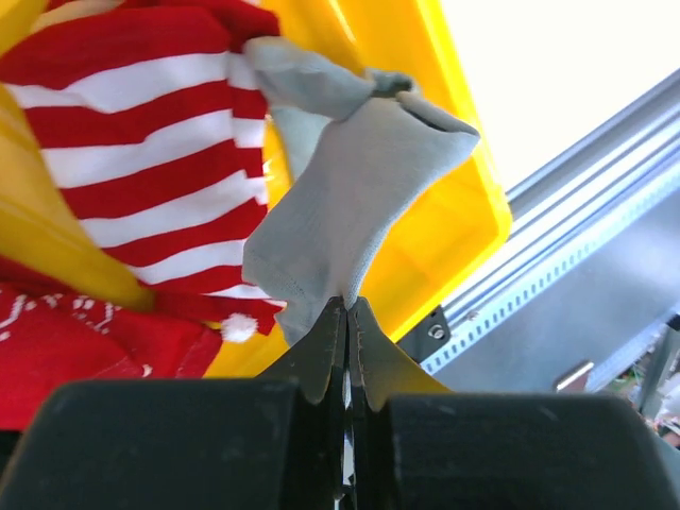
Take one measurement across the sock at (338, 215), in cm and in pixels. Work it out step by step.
Physical span ≈ 9.4 cm
Opposite edges: (274, 298), (427, 102)
Apparent span = √((427 − 274)² + (298 − 102)²) = 249 px
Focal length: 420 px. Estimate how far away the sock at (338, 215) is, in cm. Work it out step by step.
Depth = focal length × physical span / apparent span = 420 × 9.4 / 249 = 15.9 cm
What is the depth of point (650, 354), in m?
0.84
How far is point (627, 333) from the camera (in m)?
0.69
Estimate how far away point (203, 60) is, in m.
0.16
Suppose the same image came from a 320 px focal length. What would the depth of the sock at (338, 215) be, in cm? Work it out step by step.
Depth = focal length × physical span / apparent span = 320 × 9.4 / 249 = 12.1 cm
